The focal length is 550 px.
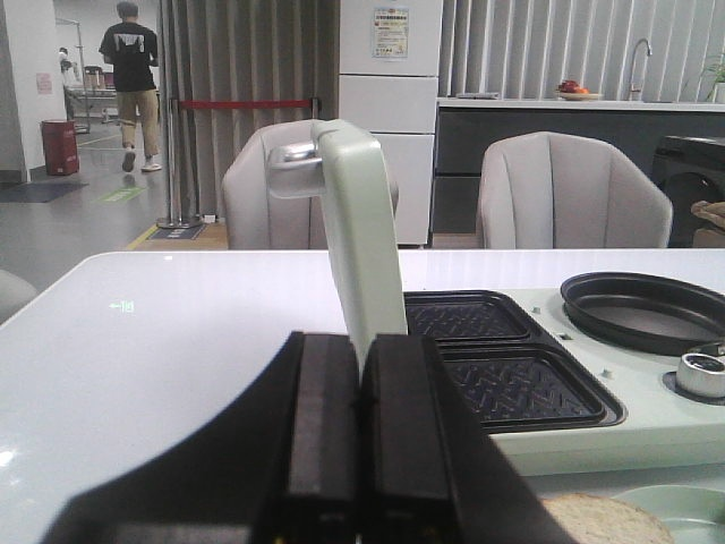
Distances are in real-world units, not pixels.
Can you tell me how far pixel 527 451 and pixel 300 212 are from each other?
134.5 centimetres

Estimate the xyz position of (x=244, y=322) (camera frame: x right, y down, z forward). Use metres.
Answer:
(-0.143, 0.090, 0.664)

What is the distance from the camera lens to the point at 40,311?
681 mm

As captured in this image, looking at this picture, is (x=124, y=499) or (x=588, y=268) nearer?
(x=124, y=499)

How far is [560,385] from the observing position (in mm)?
435

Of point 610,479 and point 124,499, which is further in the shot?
point 610,479

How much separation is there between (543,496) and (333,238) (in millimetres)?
235

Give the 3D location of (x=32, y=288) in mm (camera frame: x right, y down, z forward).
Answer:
(-445, 56, 753)

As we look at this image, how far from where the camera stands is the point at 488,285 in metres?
0.806

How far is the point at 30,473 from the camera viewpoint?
405 mm

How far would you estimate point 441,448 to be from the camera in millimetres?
80

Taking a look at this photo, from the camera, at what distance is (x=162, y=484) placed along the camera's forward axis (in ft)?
0.219

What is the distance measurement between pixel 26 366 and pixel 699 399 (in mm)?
593

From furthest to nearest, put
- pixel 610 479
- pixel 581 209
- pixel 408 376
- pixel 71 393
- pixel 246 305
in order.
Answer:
1. pixel 581 209
2. pixel 246 305
3. pixel 71 393
4. pixel 610 479
5. pixel 408 376

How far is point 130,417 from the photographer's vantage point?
1.554 ft

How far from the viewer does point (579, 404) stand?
16.19 inches

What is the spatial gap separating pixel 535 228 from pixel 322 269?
769 millimetres

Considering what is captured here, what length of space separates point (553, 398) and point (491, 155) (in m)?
1.070

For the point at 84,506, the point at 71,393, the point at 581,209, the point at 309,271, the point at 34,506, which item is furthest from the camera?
the point at 581,209

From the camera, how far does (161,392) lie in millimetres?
512

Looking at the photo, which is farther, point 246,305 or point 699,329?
point 246,305

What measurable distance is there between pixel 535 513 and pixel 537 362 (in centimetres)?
42.5

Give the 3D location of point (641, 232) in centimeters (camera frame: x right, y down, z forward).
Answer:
(68.3, -3.4, 137.4)
